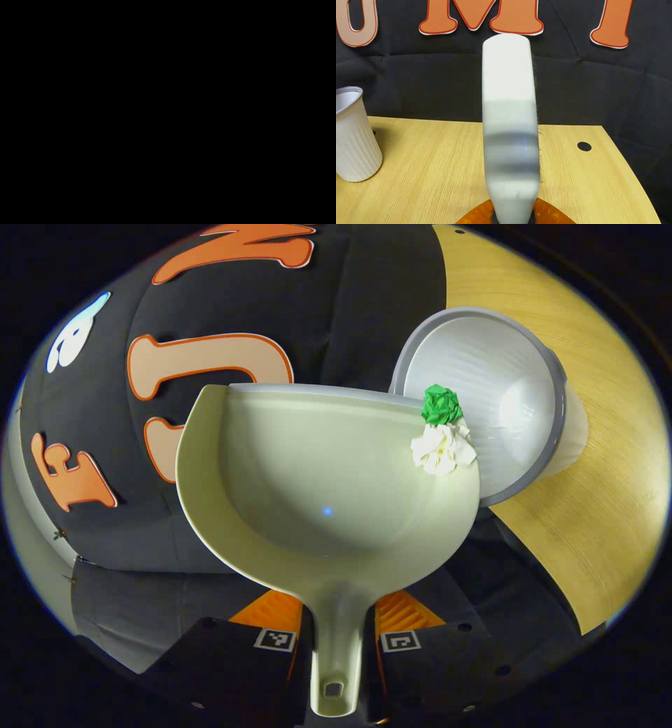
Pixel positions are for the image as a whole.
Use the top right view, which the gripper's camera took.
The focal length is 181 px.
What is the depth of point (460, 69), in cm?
51.6
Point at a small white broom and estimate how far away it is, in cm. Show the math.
Pixel: (508, 123)
Opposite edges: (485, 176), (540, 173)
Apparent size = sqrt((540 - 485)**2 + (176 - 173)**2) = 55 px
Actual size ~ 3.3 cm
Distance = focal length * actual size / apparent size = 181 * 3.3 / 55 = 10.9 cm
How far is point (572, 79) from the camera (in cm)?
52.2
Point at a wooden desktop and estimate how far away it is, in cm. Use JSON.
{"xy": [426, 180], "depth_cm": 36.5}
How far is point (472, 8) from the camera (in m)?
0.414
